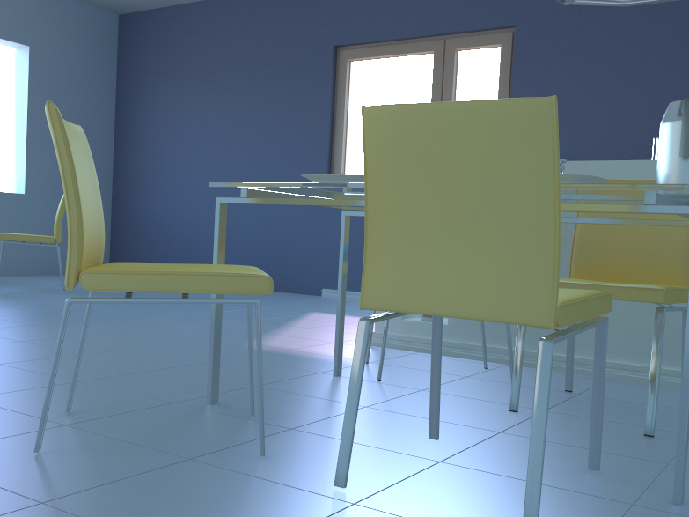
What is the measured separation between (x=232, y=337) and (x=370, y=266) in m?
2.09

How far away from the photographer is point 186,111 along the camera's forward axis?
7003 mm

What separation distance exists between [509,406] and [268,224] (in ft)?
14.7

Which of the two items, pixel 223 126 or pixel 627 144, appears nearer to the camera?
pixel 627 144

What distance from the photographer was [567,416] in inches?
86.4

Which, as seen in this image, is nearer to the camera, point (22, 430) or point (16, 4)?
point (22, 430)

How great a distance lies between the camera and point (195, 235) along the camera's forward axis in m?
6.94

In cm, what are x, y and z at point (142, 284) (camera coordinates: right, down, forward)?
(-40, 5, 155)

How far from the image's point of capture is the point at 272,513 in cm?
128

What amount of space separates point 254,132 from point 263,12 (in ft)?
3.25

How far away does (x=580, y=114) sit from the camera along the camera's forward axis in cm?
517

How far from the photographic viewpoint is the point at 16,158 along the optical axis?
675 cm

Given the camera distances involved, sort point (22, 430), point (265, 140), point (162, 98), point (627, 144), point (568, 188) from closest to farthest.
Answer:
point (568, 188) < point (22, 430) < point (627, 144) < point (265, 140) < point (162, 98)

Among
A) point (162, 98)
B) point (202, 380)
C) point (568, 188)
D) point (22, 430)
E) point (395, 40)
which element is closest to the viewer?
point (568, 188)

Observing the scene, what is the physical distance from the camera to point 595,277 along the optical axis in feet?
8.11

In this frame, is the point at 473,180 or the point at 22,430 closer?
the point at 473,180

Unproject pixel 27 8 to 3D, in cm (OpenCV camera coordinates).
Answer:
(-271, -214, 663)

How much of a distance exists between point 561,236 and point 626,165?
1.13 ft

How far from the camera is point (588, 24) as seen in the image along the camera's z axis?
5.15 metres

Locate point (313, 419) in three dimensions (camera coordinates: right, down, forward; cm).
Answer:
(-8, 41, 197)

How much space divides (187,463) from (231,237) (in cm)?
527

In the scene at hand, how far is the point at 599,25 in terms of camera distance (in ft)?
16.8

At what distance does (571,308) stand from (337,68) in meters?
5.14
